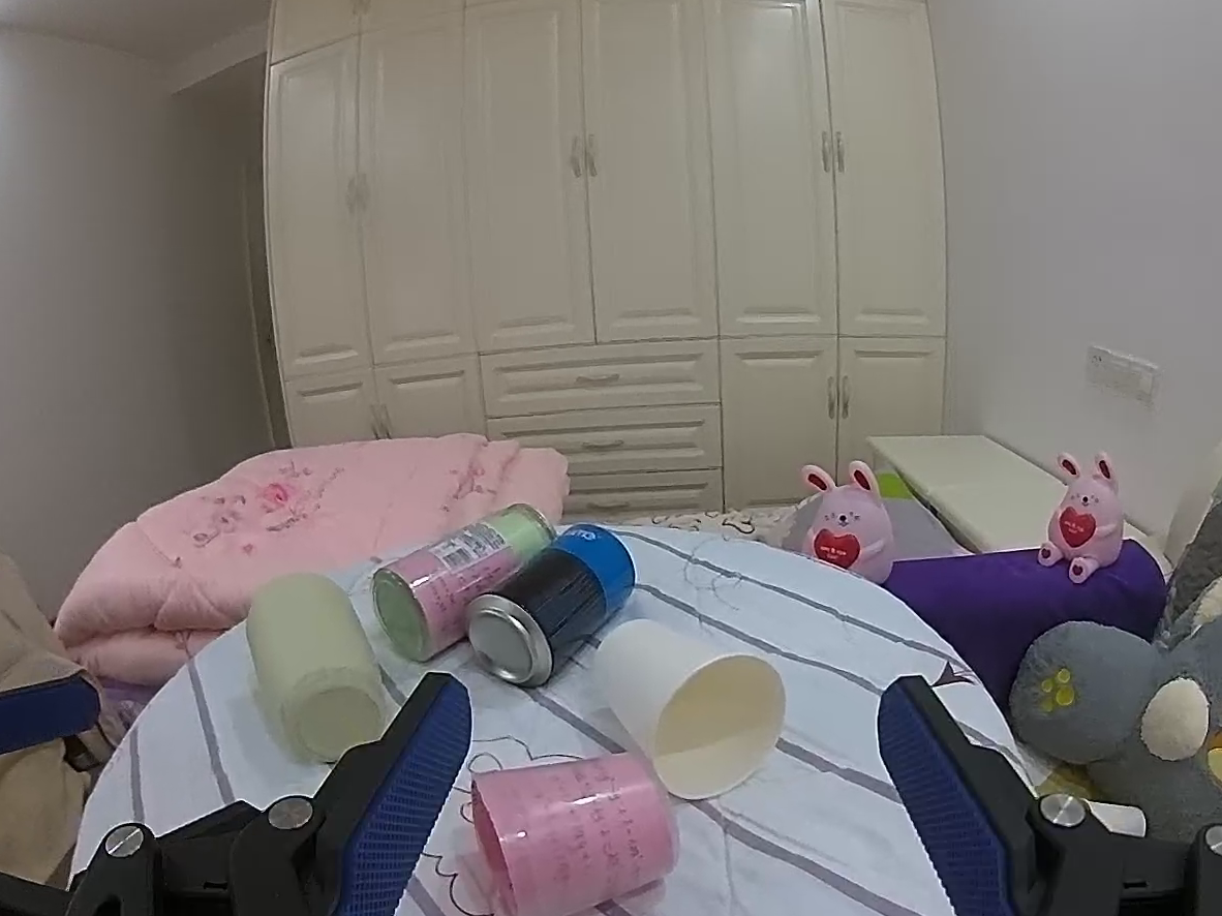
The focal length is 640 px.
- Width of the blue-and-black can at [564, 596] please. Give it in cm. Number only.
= 5.9
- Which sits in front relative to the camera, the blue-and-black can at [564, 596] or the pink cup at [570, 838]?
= pink cup
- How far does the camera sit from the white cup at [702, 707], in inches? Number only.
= 10.8
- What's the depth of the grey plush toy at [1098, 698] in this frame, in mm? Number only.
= 599
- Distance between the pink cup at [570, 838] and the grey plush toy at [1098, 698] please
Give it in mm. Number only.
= 668
